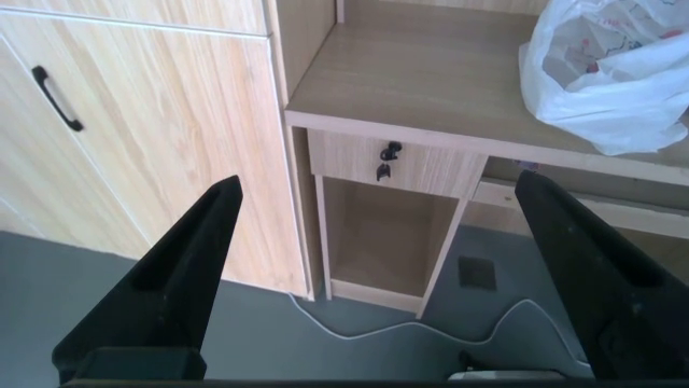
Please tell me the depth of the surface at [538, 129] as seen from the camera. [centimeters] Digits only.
51.2

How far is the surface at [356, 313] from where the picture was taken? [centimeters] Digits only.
104.7

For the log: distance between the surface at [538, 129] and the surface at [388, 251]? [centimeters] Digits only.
60.8

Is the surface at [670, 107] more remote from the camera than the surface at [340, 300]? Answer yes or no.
no

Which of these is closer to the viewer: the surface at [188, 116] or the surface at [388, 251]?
surface at [188, 116]

